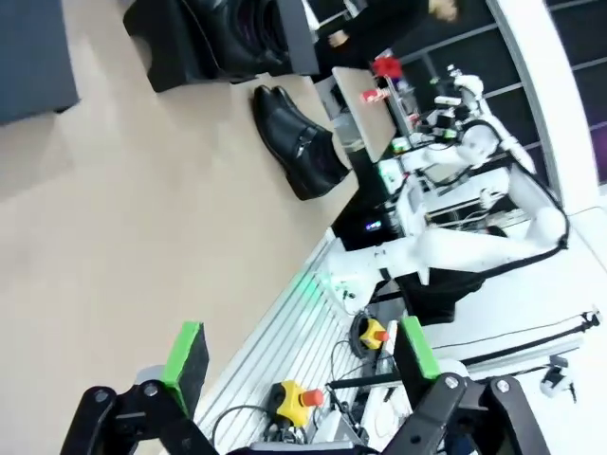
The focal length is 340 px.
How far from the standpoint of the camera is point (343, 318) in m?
1.051

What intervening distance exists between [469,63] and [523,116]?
98.4 centimetres

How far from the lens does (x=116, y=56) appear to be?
400mm

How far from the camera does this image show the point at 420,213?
269.2cm

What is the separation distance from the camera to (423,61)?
3970 millimetres

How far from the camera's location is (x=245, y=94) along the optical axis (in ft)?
2.214

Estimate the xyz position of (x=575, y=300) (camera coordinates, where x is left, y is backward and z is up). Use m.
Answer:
(-2.520, -2.430, -0.623)

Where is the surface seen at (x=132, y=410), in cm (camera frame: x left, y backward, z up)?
(5.3, -8.8, -5.6)

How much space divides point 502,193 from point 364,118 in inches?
67.30

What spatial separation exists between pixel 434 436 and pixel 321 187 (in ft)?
2.186

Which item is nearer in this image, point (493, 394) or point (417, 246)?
point (493, 394)

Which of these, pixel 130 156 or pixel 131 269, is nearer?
pixel 131 269

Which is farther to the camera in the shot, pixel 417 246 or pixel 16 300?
pixel 417 246

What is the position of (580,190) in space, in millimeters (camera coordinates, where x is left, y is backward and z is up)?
(-3708, -3495, 570)

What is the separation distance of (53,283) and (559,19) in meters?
4.946

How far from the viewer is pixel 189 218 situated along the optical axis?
1.507 feet

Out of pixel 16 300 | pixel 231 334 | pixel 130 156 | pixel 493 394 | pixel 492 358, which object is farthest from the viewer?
pixel 492 358

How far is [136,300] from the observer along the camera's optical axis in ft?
1.149

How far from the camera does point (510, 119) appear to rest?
3787 mm

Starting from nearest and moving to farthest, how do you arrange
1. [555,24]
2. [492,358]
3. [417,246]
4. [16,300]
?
[16,300] < [492,358] < [417,246] < [555,24]

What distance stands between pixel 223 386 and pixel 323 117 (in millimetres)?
822

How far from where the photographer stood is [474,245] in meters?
0.836

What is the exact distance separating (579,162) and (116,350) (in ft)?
16.379
